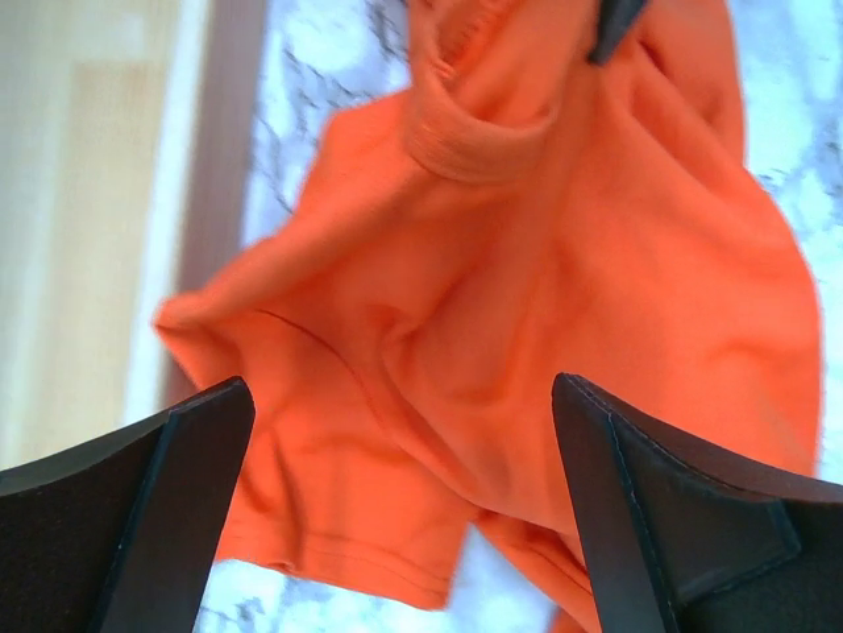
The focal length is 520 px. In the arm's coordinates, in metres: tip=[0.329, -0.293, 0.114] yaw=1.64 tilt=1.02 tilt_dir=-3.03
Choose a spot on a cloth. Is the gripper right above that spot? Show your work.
Cloth: pixel (528, 264)
Where the gripper would land: (416, 390)
Error right in the image ~ 0.043 m
Error up in the image ~ 0.044 m
Image right, in the arm's axes = (cos(yaw), sin(yaw)) = (cos(1.64), sin(1.64)) = (-0.069, 0.998)
Image up, in the arm's axes = (-sin(yaw), cos(yaw)) = (-0.998, -0.069)
Move = error right * image right + error up * image up = 0.043 * (-0.069, 0.998) + 0.044 * (-0.998, -0.069) = (-0.047, 0.040) m
New position = tip + move = (0.329, -0.293) + (-0.047, 0.040) = (0.282, -0.253) m
Length of the move = sqrt((-0.047)**2 + 0.040**2) = 0.062 m
Lined up (within 0.02 m)? 0.062 >= 0.02, so no
